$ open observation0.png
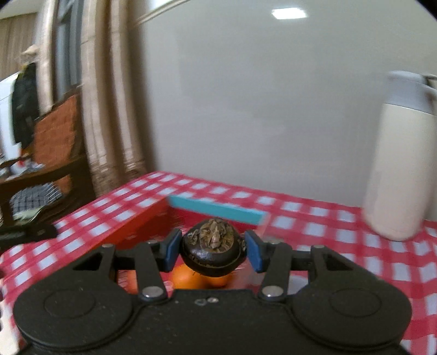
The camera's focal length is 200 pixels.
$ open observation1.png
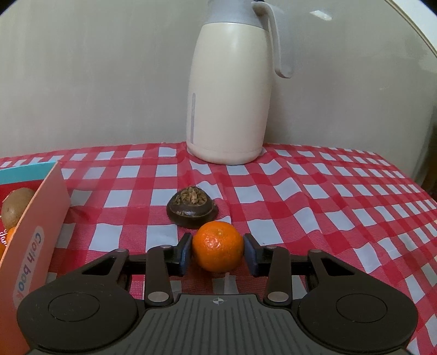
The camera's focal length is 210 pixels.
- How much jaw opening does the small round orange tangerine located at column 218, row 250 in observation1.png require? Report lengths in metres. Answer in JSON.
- {"value_m": 0.033}
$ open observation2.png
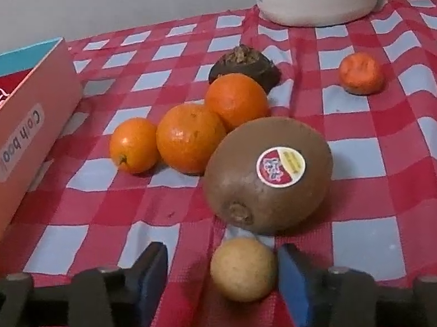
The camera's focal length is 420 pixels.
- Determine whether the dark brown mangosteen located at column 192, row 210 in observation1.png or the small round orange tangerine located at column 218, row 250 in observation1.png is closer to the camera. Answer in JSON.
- {"value": "small round orange tangerine"}
